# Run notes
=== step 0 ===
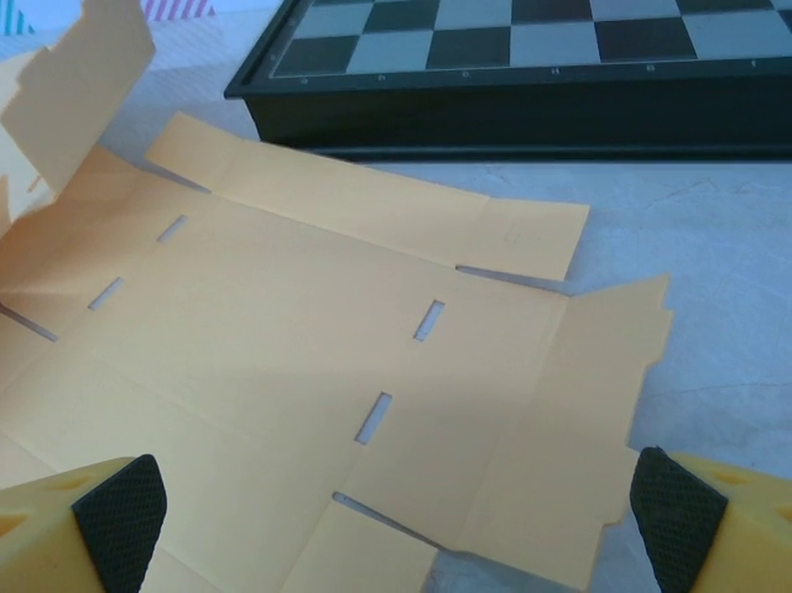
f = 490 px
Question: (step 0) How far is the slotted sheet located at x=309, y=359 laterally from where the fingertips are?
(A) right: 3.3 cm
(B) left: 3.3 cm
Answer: (B)

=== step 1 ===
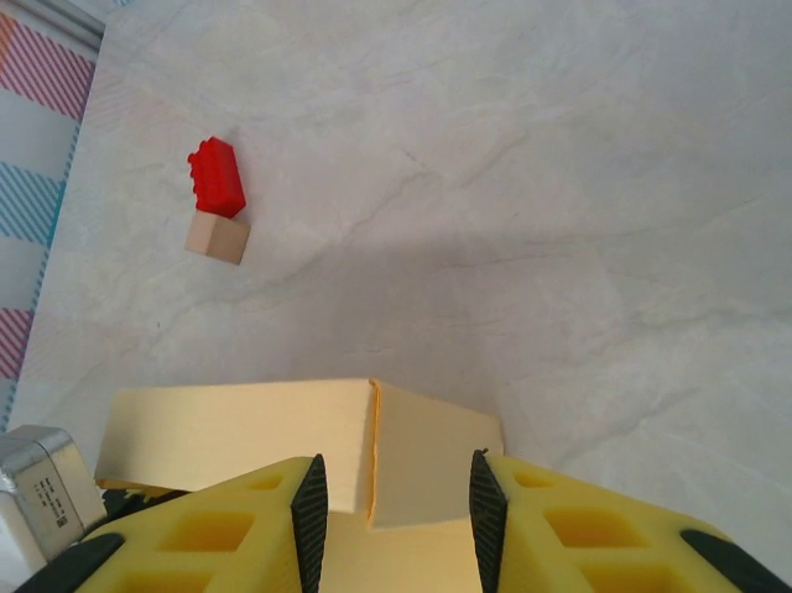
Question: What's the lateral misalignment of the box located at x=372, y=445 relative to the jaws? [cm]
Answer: left: 0.7 cm

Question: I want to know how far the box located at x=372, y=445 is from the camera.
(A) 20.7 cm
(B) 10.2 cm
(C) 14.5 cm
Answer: (C)

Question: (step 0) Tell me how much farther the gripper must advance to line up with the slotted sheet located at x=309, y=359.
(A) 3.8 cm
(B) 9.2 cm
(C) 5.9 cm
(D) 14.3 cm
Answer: (B)

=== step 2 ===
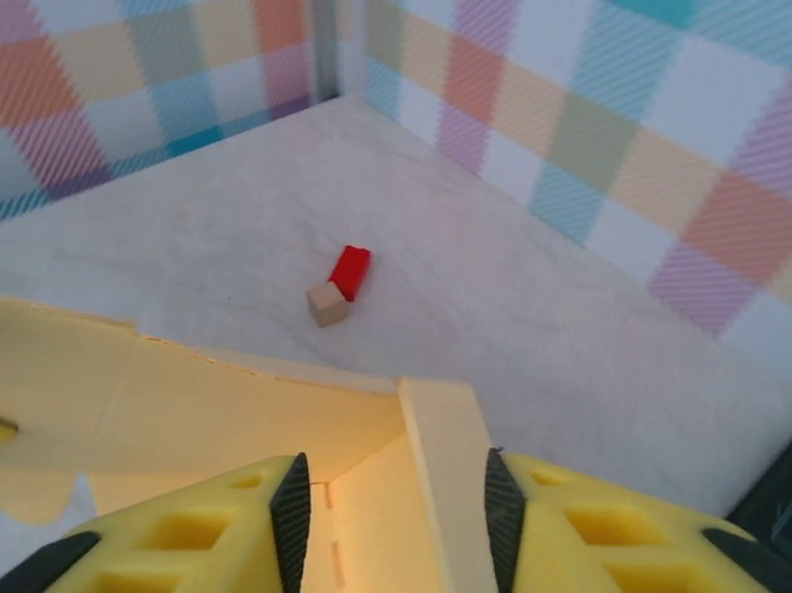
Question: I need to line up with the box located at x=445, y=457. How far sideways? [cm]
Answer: right: 2.0 cm

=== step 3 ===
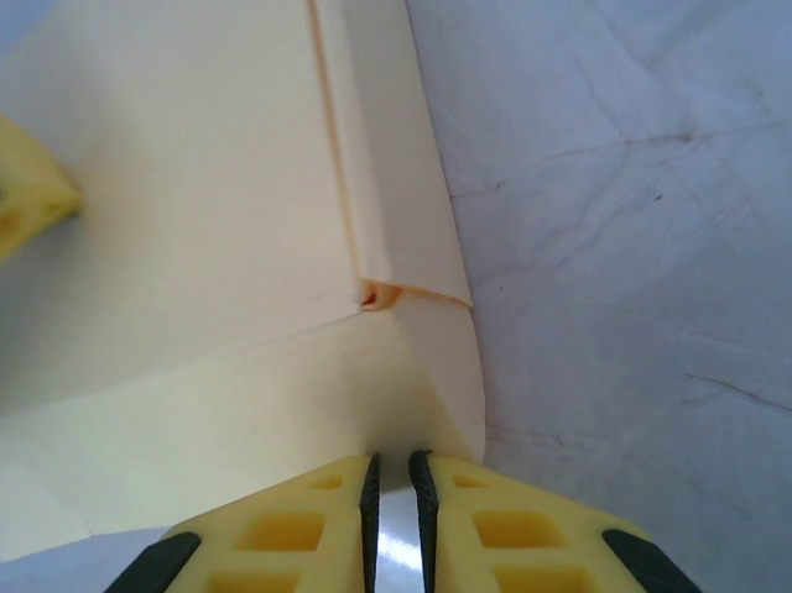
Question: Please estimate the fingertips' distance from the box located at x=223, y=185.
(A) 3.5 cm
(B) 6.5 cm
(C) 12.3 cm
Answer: (B)

